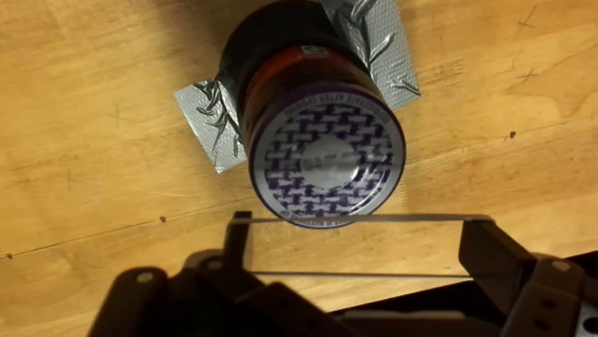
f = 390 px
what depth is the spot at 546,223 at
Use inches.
15.1 in
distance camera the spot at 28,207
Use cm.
31.3 cm
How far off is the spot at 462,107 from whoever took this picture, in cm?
31.2 cm
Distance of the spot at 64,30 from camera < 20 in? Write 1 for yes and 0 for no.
1
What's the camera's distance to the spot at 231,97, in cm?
27.5 cm
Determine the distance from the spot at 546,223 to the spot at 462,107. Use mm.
165 mm
